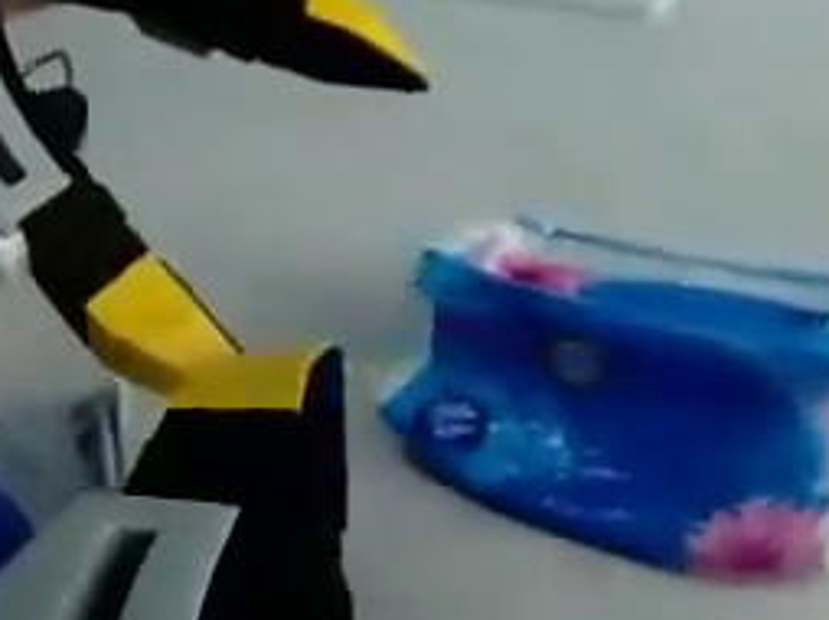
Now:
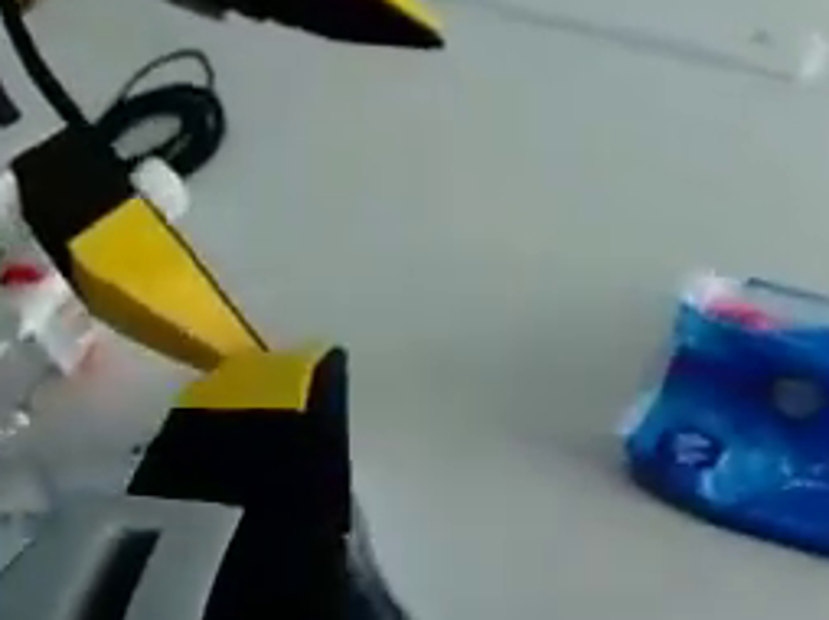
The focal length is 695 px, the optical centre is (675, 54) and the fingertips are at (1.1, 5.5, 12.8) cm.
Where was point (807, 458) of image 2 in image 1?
[590, 436]
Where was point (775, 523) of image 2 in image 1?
[560, 514]
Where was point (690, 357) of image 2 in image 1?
[446, 315]
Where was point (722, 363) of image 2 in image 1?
[484, 322]
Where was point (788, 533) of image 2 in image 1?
[575, 526]
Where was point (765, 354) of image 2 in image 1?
[543, 312]
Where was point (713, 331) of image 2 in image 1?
[481, 286]
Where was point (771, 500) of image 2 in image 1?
[550, 486]
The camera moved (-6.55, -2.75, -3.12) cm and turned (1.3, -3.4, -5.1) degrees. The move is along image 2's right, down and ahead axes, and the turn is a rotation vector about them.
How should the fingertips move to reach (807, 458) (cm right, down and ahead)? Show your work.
In image 1: (590, 436)
Lens distortion: too large to triangulate
Depth by eye ≈ 20.0 cm
Right of the camera ≈ 4.4 cm
Down from the camera ≈ 13.5 cm
From the fingertips = (right, down, depth) − fingertips = (4.4, 13.5, 20.0) − (1.1, 5.5, 12.8) = (3.3, 8.0, 7.2) cm
Between the fingers? no
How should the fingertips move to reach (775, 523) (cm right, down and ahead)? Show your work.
In image 1: (560, 514)
Lens distortion: too large to triangulate
Depth by eye ≈ 18.3 cm
Right of the camera ≈ 3.2 cm
Down from the camera ≈ 15.0 cm
From the fingertips = (right, down, depth) − fingertips = (3.2, 15.0, 18.3) − (1.1, 5.5, 12.8) = (2.1, 9.5, 5.5) cm
Between the fingers? no
